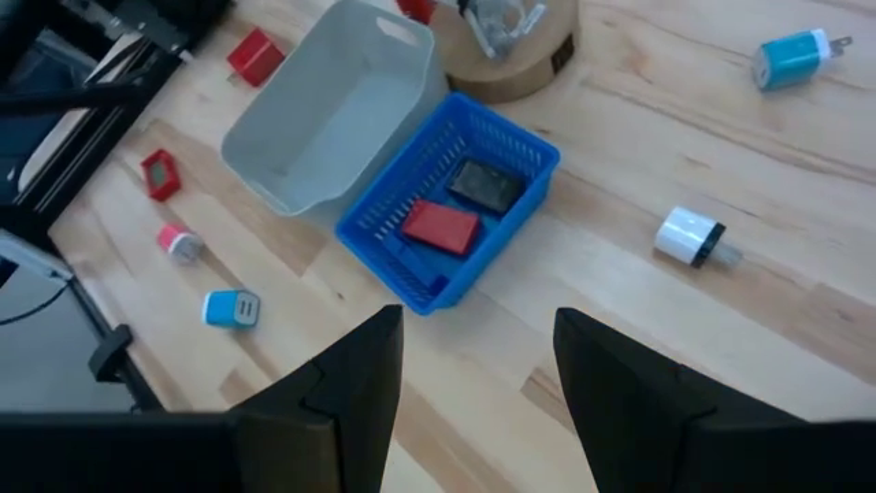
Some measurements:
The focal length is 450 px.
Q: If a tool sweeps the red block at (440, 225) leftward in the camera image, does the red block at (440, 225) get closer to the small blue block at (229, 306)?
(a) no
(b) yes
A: b
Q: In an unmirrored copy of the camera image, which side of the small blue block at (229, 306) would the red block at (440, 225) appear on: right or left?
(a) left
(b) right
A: b
